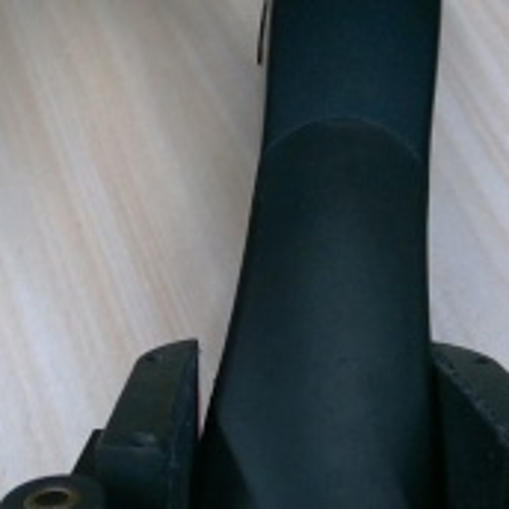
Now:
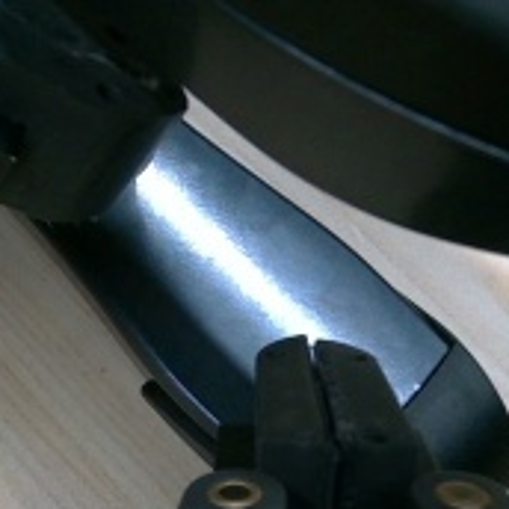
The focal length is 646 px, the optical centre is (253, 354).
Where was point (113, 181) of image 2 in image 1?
moved
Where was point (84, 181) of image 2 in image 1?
moved
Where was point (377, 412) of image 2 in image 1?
on the gripper
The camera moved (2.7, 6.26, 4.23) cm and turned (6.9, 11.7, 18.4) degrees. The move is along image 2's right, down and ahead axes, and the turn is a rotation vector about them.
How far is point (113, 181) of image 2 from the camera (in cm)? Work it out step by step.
Match in image 1: it moved, so can't triangulate
Depth by eye ≈ 8.3 cm
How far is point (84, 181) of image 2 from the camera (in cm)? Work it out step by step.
Match in image 1: it moved, so can't triangulate
Depth by eye ≈ 8.1 cm
